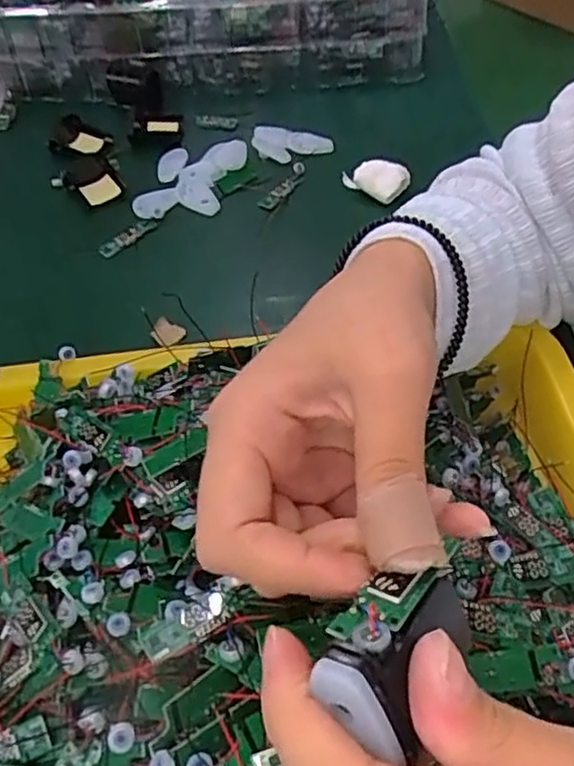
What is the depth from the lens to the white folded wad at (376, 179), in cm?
48.2
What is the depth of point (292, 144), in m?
0.517
